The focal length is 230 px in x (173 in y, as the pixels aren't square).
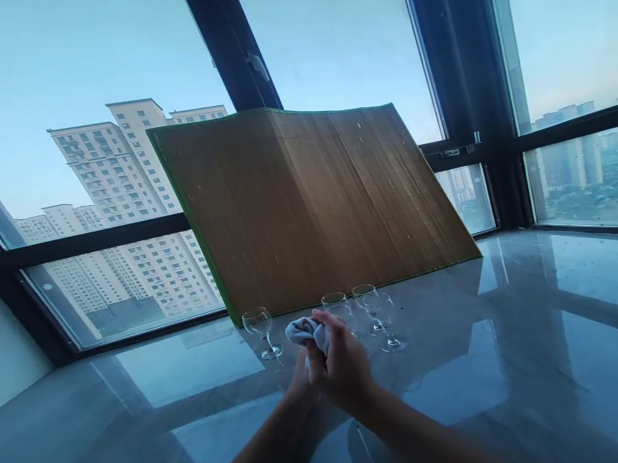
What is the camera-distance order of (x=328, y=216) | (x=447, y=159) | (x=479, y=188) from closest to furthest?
(x=328, y=216), (x=447, y=159), (x=479, y=188)

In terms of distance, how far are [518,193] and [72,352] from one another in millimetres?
1818

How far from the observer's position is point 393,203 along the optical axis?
2.517 ft

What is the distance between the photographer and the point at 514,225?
0.956 meters

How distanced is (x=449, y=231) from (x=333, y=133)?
0.607m

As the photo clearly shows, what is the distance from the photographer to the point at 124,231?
0.804 m

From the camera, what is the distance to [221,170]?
72.4cm

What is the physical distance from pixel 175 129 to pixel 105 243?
1.840ft

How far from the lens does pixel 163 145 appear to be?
0.728 metres

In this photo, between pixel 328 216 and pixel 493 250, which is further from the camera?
pixel 493 250

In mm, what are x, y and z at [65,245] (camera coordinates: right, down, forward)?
(-770, 60, 780)

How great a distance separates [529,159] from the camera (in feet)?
2.740

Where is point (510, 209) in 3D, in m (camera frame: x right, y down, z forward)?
(0.871, -0.128, 0.927)

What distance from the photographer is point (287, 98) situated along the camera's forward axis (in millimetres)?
867

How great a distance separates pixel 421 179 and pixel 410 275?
0.453 metres

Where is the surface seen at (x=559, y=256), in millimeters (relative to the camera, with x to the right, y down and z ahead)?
(1079, 144, 903)

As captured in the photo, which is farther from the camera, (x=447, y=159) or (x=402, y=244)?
(x=447, y=159)

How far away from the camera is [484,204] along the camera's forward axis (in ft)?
3.191

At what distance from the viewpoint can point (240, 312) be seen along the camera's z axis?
697mm

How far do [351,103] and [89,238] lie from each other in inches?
42.98

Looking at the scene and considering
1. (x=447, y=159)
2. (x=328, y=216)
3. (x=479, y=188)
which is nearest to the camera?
(x=328, y=216)

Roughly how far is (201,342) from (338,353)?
761mm

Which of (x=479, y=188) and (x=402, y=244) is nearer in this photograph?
(x=402, y=244)
